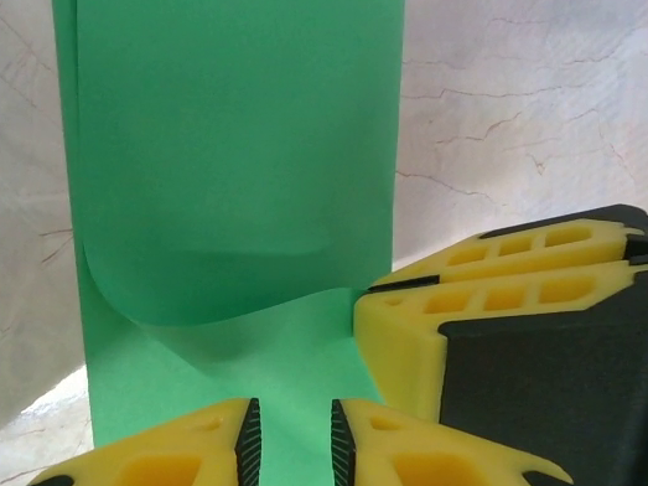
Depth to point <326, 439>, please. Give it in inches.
I'd say 6.3 inches.
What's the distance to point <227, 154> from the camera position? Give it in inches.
It's 4.4 inches away.
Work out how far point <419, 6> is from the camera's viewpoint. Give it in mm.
I'd say 148 millimetres.
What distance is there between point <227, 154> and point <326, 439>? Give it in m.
approx 0.101 metres
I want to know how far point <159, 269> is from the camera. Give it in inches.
It's 4.2 inches away.
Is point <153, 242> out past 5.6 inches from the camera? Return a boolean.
false
